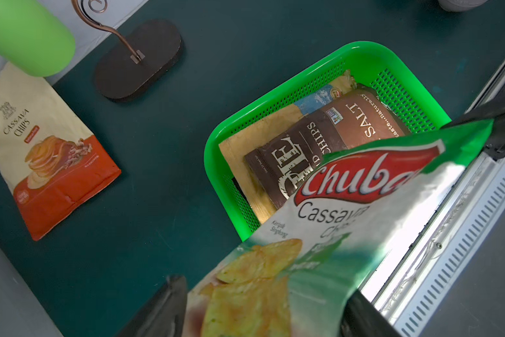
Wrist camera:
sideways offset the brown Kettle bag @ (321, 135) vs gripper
94 millimeters to the right.

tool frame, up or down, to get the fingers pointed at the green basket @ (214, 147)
Down.

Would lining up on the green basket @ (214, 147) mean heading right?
No.

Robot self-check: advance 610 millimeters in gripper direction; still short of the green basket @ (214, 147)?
No.

